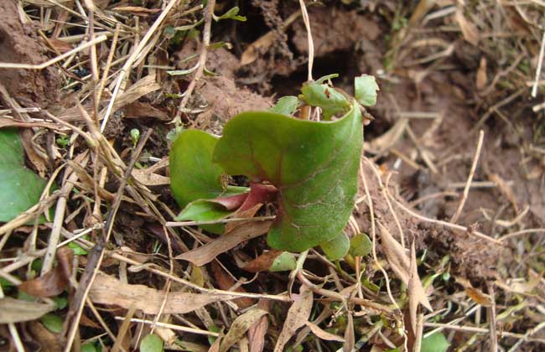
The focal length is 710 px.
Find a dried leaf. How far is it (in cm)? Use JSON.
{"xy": [147, 297], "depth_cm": 21.5}
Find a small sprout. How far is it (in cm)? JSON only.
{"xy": [230, 15], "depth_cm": 25.3}
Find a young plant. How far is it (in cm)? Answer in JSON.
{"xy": [281, 167], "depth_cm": 20.9}
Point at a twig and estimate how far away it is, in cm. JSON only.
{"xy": [375, 235], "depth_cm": 25.1}
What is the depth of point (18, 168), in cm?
21.9
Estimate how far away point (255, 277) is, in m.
0.231
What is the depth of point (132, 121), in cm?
24.1
